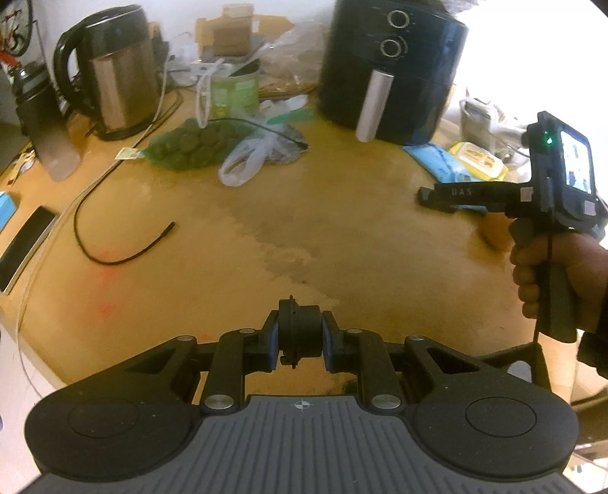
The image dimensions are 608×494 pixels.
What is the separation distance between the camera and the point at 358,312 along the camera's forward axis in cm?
30.2

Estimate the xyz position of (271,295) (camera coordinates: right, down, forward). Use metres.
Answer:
(-0.032, 0.045, 0.302)

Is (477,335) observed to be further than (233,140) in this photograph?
No

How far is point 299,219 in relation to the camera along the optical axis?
366mm

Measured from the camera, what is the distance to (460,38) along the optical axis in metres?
0.317

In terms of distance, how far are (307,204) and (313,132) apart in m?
0.193

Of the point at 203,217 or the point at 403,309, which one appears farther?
the point at 203,217

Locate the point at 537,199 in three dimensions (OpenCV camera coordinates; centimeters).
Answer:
(18.4, -4.2, 16.0)

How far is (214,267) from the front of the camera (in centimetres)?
31.2

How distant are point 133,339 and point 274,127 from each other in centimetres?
36.5

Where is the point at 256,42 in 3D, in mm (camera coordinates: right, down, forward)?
(-79, -371, 391)

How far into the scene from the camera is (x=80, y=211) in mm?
333

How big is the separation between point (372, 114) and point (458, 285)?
0.290 meters

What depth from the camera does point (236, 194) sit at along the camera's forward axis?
0.379 m

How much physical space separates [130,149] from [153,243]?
0.660 feet

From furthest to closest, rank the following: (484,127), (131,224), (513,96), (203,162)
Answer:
(513,96) > (484,127) > (203,162) > (131,224)

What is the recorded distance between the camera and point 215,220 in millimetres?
349

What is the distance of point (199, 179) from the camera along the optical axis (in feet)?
1.276

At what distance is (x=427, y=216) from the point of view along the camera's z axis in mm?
401

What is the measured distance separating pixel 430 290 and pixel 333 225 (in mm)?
150

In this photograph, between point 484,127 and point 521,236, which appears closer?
point 521,236

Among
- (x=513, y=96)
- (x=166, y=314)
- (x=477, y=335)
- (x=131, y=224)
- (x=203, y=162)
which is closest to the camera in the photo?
(x=166, y=314)

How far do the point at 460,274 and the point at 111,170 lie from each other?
569mm
